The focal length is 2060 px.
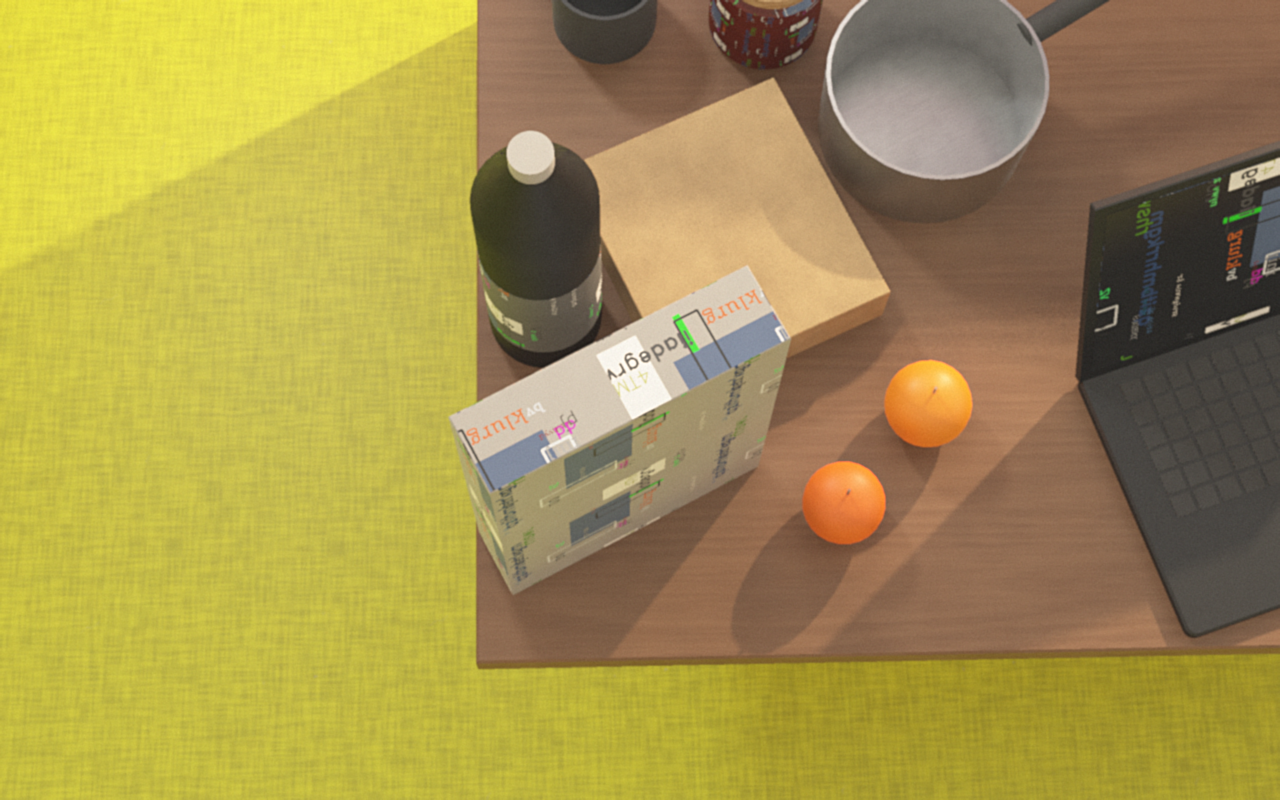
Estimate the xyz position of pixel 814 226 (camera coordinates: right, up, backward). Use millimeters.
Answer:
(134, 133, -1580)

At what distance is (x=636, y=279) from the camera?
156.5cm

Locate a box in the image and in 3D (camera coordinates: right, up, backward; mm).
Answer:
(733, 217), at (72, 140, -1581)

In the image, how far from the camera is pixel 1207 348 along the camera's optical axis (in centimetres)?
159.8

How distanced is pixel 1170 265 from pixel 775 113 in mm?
324

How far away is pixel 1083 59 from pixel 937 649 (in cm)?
50.5

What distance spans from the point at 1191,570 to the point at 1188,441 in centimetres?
10.0

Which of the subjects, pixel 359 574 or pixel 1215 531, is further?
pixel 359 574

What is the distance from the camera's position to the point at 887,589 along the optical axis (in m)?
1.552

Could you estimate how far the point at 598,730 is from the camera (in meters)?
2.150

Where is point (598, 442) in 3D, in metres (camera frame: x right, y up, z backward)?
(-0.026, -0.026, -1.276)

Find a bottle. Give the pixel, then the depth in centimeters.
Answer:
(539, 249), 137.0 centimeters

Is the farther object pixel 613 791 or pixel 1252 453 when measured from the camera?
pixel 613 791

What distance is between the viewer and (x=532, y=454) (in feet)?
4.144

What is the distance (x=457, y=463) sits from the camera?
2.232 metres

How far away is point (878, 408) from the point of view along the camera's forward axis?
159.3 centimetres

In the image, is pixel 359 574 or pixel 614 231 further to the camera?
pixel 359 574

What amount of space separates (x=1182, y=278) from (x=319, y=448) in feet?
3.410

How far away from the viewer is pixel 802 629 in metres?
1.542
